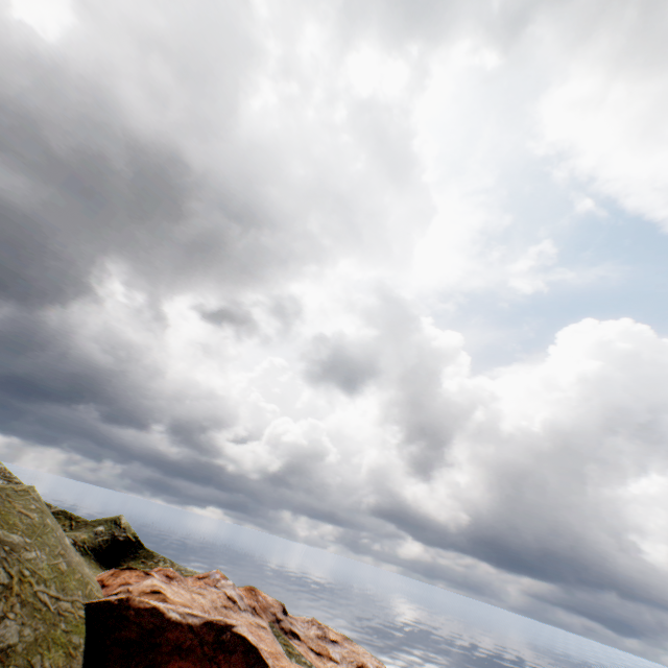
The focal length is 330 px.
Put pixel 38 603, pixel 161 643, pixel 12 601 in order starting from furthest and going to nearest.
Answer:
pixel 161 643
pixel 38 603
pixel 12 601

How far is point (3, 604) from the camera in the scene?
16938mm

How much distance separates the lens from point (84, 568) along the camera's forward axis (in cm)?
2467

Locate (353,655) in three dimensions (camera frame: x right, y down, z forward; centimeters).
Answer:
(227, 3790, 3931)

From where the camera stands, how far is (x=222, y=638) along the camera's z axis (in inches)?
853

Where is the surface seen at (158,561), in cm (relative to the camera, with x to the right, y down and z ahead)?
(-2012, 2598, 3822)

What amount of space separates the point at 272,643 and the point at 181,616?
1220 centimetres

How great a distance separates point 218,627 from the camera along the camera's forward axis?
22078 mm

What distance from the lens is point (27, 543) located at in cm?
2059

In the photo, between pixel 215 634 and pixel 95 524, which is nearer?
pixel 215 634

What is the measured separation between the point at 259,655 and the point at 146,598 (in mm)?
8739

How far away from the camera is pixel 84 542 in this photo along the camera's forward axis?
35.4m

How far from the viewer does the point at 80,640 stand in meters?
19.3

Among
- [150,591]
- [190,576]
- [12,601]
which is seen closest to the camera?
[12,601]

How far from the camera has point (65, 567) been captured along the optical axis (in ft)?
71.3

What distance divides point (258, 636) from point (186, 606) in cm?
889

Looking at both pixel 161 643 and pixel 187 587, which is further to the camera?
pixel 187 587

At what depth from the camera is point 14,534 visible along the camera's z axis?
66.8 feet

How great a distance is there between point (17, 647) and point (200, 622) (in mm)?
9699

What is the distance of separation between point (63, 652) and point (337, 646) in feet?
109

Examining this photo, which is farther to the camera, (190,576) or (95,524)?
(95,524)

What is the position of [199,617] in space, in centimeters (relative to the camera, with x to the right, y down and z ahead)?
(-905, 1912, 2253)

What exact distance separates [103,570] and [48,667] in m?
20.4
